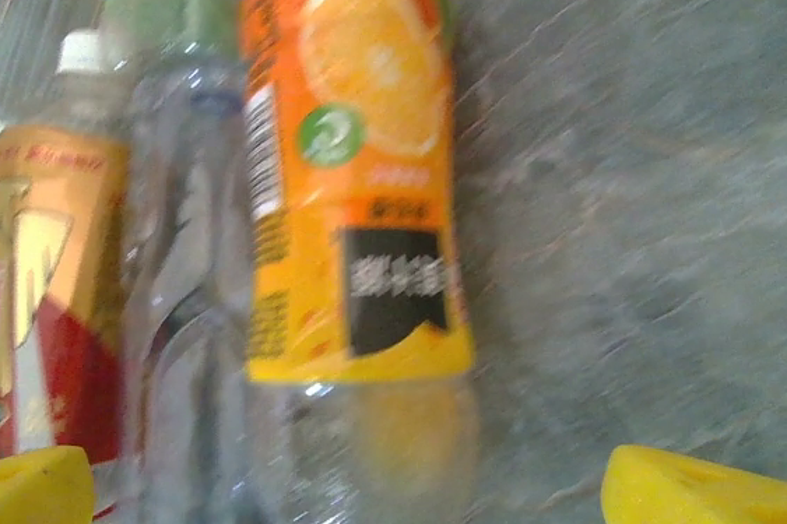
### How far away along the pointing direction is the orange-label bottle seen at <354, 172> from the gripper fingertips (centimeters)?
roughly 5.9 cm

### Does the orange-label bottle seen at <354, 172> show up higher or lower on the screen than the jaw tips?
higher

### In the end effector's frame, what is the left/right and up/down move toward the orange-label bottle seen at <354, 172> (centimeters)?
right 0.2 cm and up 3.5 cm

